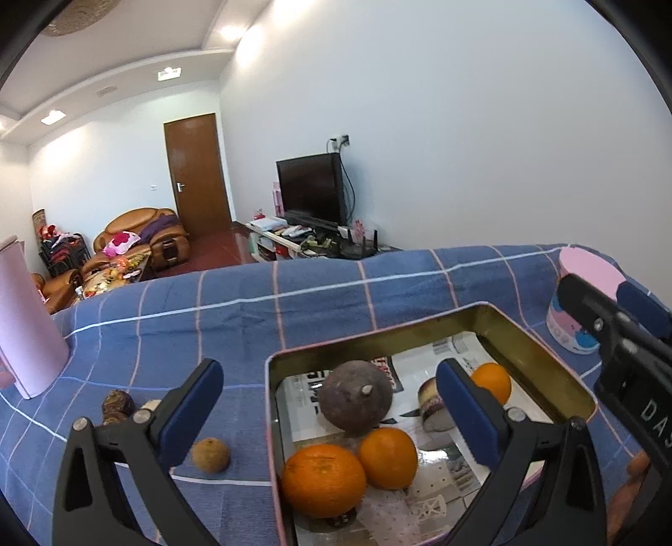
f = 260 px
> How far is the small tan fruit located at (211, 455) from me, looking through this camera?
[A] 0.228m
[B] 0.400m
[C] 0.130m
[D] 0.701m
[C] 0.130m
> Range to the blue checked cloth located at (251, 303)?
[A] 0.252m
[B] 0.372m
[A] 0.252m
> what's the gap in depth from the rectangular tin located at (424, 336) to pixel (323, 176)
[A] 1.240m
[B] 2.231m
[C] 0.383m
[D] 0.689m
[A] 1.240m
